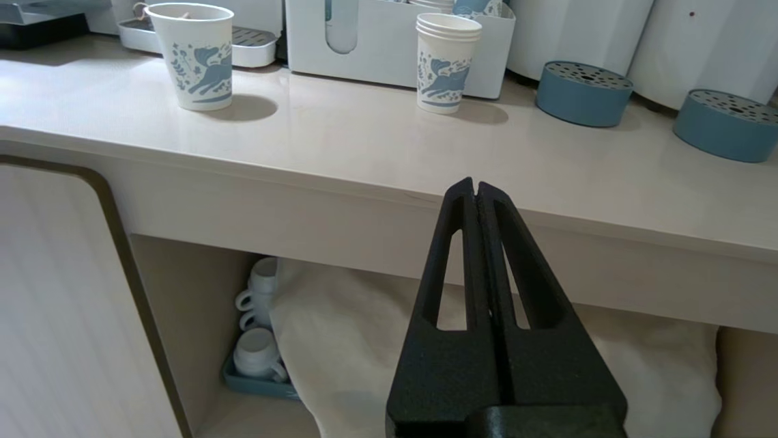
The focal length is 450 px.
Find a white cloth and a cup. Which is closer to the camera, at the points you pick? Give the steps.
White cloth: at (341, 310), depth ~ 67.3 cm
Cup: at (192, 25), depth ~ 39.7 cm
Depths: 39.7 < 67.3
Closer: cup
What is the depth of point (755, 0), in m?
0.543
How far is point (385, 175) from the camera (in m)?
0.390
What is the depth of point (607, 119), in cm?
56.6
